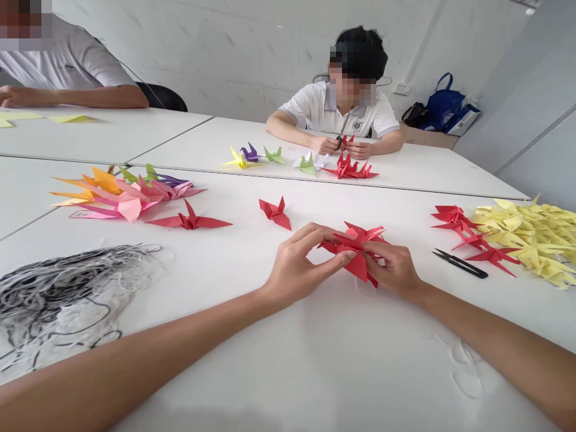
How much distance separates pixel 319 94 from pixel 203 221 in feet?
2.75

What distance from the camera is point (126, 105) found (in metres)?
0.92

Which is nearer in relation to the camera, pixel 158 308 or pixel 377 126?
pixel 158 308

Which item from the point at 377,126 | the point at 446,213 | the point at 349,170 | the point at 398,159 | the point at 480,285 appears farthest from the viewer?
the point at 377,126

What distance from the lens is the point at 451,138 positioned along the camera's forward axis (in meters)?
1.43

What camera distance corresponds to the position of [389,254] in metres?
0.22

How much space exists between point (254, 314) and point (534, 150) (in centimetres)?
180.4

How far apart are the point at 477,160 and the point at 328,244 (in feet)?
6.17

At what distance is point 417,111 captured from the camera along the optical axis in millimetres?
1388

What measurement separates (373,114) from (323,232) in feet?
3.06

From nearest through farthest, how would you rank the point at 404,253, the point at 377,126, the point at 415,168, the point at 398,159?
the point at 404,253 < the point at 415,168 < the point at 398,159 < the point at 377,126

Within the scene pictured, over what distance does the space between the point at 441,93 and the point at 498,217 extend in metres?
1.71

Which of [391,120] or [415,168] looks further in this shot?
[391,120]

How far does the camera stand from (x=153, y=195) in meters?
0.42

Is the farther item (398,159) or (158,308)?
(398,159)

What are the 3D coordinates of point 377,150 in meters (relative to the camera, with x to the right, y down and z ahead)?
(0.364, -0.356, 0.714)

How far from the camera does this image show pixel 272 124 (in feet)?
2.62

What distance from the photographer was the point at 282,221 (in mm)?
379

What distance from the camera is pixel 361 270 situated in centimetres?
22.1

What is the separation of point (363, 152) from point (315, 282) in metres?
0.63

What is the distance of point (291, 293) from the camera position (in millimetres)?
213

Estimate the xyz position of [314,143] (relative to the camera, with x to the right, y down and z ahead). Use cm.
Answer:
(10.0, -35.4, 69.4)

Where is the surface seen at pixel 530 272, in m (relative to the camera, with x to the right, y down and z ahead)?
(0.482, 0.153, 0.273)
